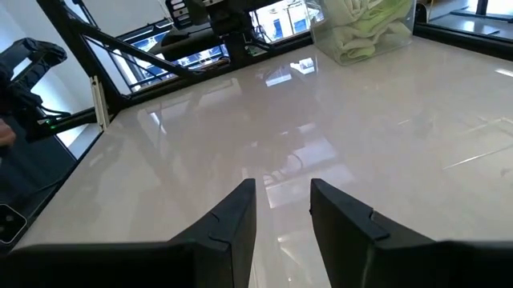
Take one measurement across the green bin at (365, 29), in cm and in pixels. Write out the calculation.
Actual size ≈ 21.2 cm
Opposite edges: (313, 32), (412, 32)
Size in the image = 412 - 313 = 99 px
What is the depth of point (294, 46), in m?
0.712
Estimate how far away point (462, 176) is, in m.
0.241
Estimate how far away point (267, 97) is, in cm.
50.9
